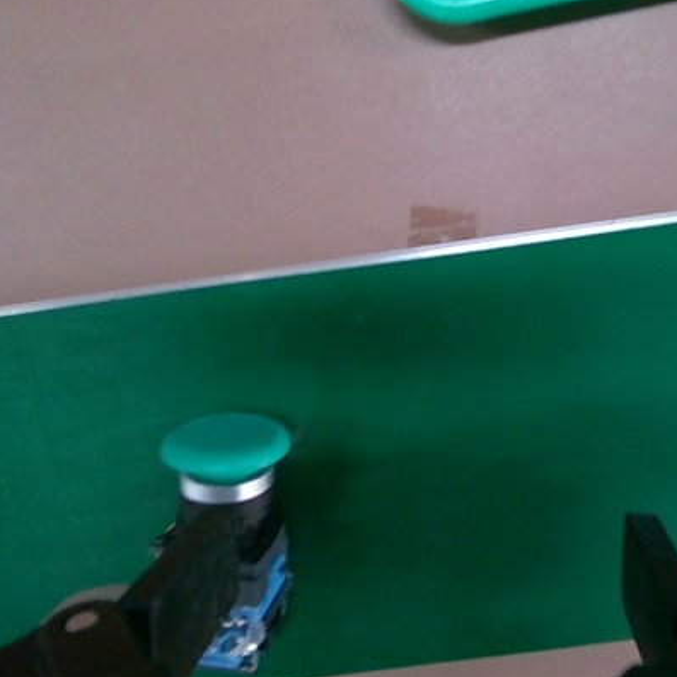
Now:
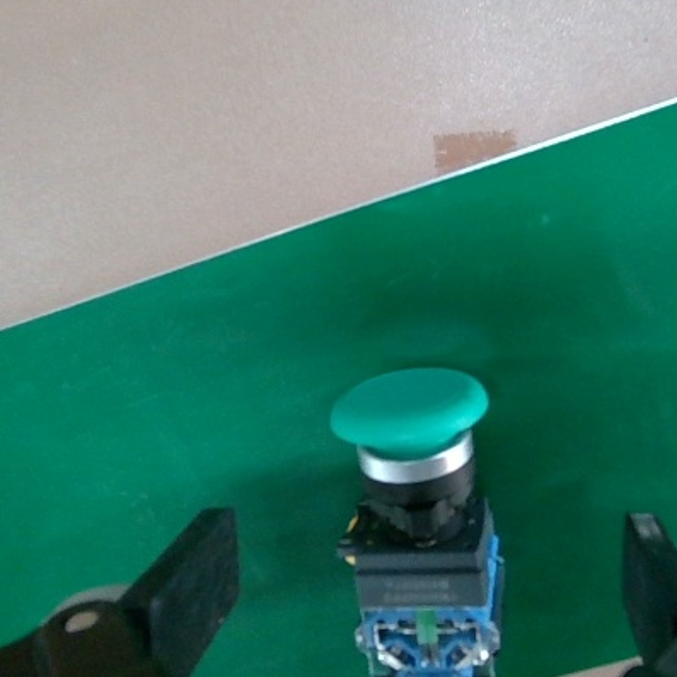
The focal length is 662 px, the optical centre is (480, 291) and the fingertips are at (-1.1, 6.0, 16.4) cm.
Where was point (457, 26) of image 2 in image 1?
[446, 122]
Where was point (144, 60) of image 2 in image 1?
[178, 97]
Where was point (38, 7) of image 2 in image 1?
[98, 36]
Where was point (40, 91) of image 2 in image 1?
[83, 104]
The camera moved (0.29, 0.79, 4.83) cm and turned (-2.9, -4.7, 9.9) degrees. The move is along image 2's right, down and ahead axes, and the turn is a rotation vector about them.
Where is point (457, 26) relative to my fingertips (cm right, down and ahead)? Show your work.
Match in image 1: (446, 122)
Lens distortion: small
Without the rotation = (446, 122) rotated by (2.9, 4.7, -9.9) degrees = (468, 90)
Shift in y = 90 - 26 = 64 px
Pixels from centre = 90 - 291 = -201 px
Depth = (focal length * move down - pixels from centre * move ahead) / shift = (662 * 0.79 - (-201) * 4.83) / 64 = (522.98 - (-970.83)) / 64 = 1493.81 / 64 = 23.3 cm
Right of the camera = (x - centre x) * depth / focal length = (457 - 480) * 23.3 / 662 = -0.8 cm
Down from the camera = (y - centre y) * depth / focal length = (26 - 291) * 23.3 / 662 = -9.3 cm
Offset = (right, down, depth) - fingertips = (-0.8, -9.3, 23.3) - (-1.1, 6.0, 16.4) = (0.3, -15.3, 6.9) cm
Between the fingers? no
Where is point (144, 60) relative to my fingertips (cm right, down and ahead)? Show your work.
Match in image 1: (178, 97)
Lens distortion: small
Without the rotation = (178, 97) rotated by (2.9, 4.7, -9.9) degrees = (207, 117)
Shift in x = 207 - 144 = 63 px
Pixels from centre = 207 - 480 = -273 px
Depth = (focal length * move right - pixels from centre * move ahead) / shift = (662 * 0.29 - (-273) * 4.83) / 63 = (191.98 - (-1318.59)) / 63 = 1510.57 / 63 = 24.0 cm
Right of the camera ~ -12.3 cm
Down from the camera ~ -8.5 cm
Offset = (right, down, depth) - fingertips = (-12.3, -8.5, 24.0) - (-1.1, 6.0, 16.4) = (-11.2, -14.5, 7.6) cm
Between the fingers? no
